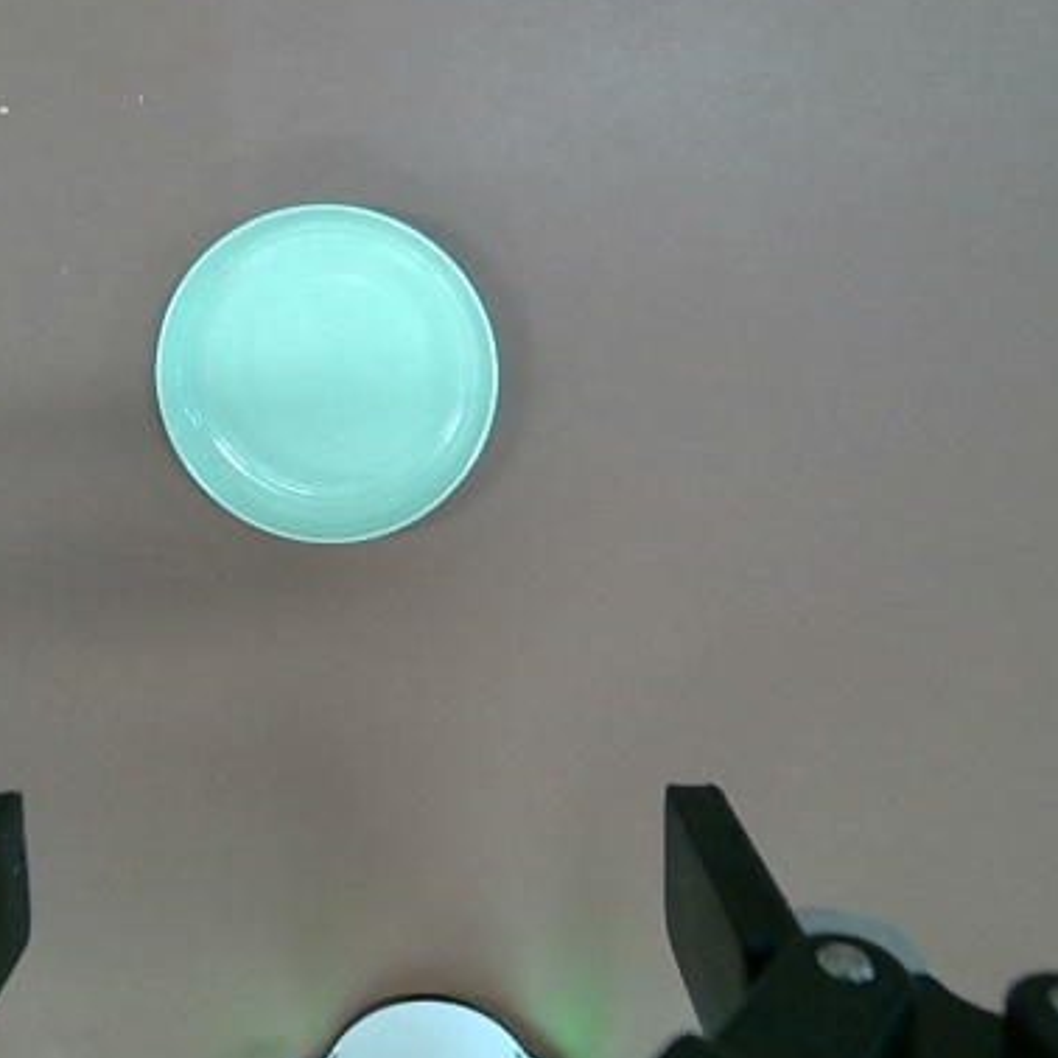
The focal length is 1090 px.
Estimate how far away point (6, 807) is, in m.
0.14
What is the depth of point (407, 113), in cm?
62.1
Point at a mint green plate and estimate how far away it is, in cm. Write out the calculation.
Position in the image: (328, 359)
Edges: (158, 373), (496, 373)
Size in the image = 496 - 158 = 338 px
Real size ≈ 19.7 cm
Depth = focal length × real size / size in the image = 1090 × 19.7 / 338 = 63.5 cm
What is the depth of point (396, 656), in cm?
68.1
